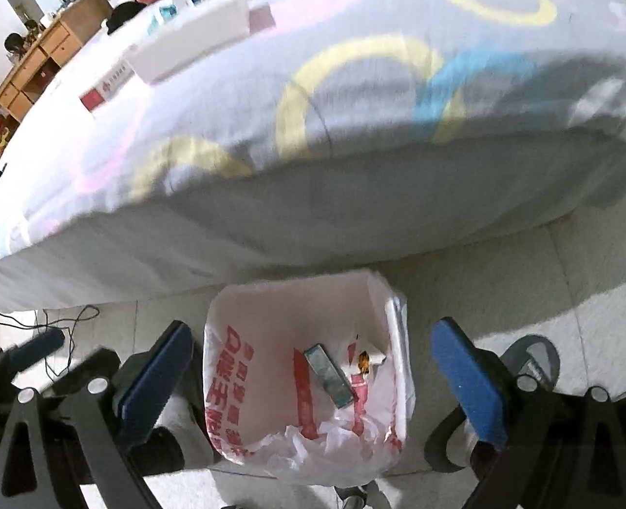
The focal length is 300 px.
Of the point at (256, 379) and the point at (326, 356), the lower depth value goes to the point at (256, 379).
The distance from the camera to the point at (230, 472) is 47.1 cm.
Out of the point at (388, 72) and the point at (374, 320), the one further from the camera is the point at (374, 320).
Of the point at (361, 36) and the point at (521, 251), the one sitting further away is the point at (521, 251).
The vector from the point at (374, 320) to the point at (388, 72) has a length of 35.3 cm.
